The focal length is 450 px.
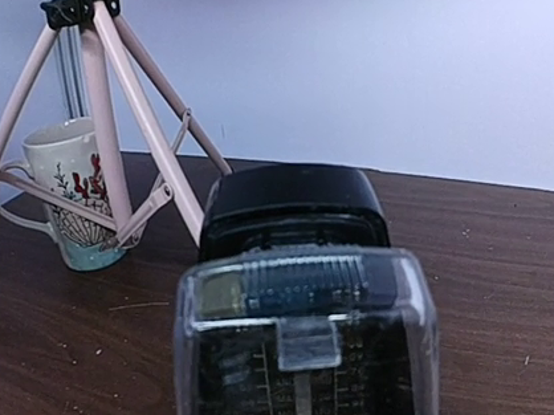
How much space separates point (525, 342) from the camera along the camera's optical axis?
0.982 ft

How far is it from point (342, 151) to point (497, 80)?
0.239 metres

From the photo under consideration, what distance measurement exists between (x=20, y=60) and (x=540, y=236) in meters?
0.814

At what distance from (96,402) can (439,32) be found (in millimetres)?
544

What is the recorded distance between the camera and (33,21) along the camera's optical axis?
26.43 inches

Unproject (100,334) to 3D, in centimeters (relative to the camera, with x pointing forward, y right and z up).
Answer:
(34.4, -14.7, -10.4)

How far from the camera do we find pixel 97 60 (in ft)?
1.059

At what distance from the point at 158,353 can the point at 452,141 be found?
0.453 metres

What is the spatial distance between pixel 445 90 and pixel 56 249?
51.7 cm

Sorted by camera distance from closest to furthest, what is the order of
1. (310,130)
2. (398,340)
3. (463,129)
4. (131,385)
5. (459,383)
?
(398,340), (459,383), (131,385), (463,129), (310,130)

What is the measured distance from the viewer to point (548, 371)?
26.9 cm

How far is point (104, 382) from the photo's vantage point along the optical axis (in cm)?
29.7

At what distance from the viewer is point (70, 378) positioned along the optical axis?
0.300 m

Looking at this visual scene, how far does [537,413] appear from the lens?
9.42 inches

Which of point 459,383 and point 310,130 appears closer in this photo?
point 459,383

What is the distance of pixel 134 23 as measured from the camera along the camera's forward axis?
67.4 cm

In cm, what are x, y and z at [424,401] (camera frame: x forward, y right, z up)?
(6.7, 2.4, -3.2)

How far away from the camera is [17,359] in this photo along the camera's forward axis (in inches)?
12.44

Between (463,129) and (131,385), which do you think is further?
(463,129)

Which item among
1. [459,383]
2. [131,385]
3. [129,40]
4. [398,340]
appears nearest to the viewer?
[398,340]

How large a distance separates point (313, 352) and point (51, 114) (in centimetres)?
82.4

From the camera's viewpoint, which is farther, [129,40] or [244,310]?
[129,40]

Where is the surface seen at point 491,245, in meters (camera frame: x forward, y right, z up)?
(0.425, 0.219, -0.039)
